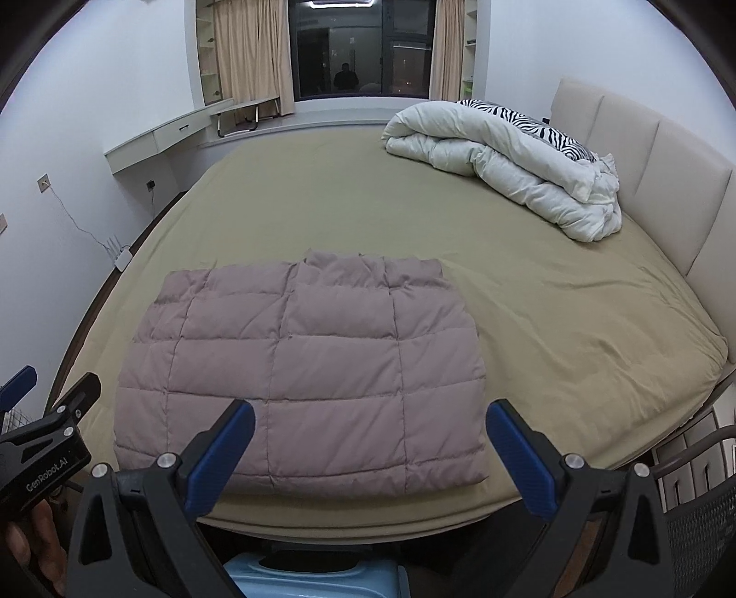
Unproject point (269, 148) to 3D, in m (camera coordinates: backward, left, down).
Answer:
(-1.101, 0.466, -0.804)

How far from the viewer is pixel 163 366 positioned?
24.8cm

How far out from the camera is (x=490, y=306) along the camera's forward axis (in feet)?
1.401

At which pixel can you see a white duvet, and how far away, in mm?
[506,166], 697 mm

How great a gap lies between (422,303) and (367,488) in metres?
0.223

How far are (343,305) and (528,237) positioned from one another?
53.7 cm

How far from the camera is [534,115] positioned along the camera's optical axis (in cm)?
153.0

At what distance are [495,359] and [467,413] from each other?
13.0 cm

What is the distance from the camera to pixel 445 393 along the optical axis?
275mm

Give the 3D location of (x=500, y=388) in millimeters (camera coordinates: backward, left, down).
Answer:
(-333, -175, 92)

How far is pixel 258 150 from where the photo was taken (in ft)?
3.602

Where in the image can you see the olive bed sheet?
[552, 299]

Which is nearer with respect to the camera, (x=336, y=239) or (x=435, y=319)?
(x=435, y=319)

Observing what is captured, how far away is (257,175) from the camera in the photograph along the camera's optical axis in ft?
2.805

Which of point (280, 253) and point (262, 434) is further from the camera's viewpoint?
point (280, 253)

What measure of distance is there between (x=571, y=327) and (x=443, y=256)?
27.8 cm

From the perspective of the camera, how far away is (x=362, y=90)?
219.6 cm

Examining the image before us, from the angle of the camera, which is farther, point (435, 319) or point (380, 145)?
point (380, 145)

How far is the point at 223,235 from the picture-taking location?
1.890ft
